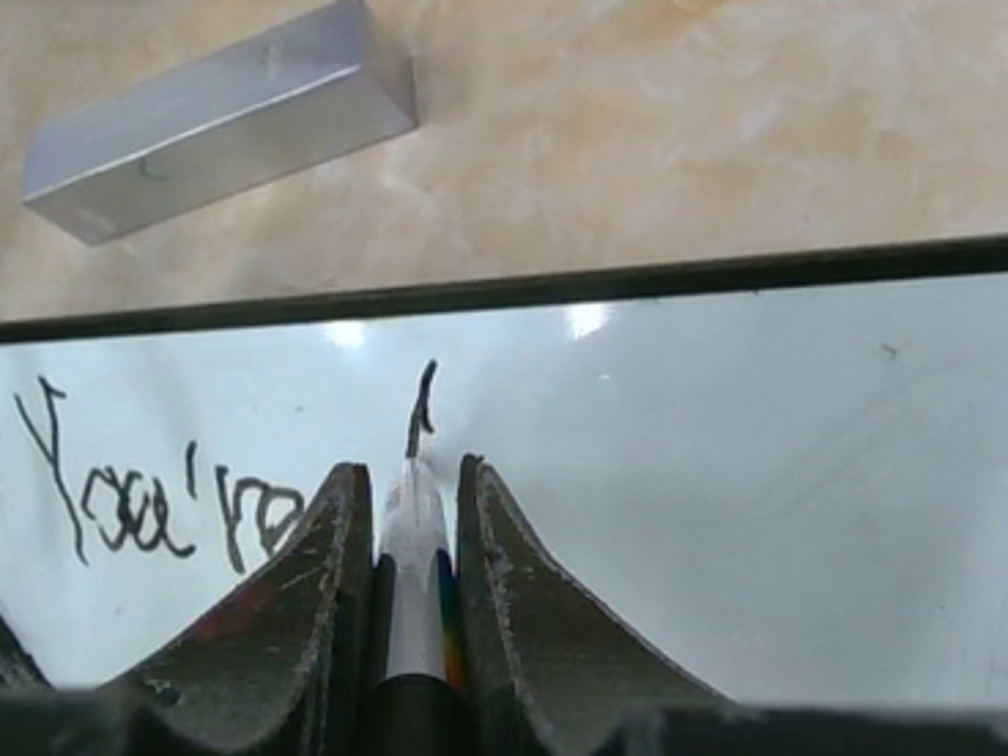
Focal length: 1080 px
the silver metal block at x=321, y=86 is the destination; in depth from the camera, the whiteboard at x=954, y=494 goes farther
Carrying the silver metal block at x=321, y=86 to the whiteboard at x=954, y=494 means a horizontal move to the right in the frame.
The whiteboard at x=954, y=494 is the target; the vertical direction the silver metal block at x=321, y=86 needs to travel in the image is down.
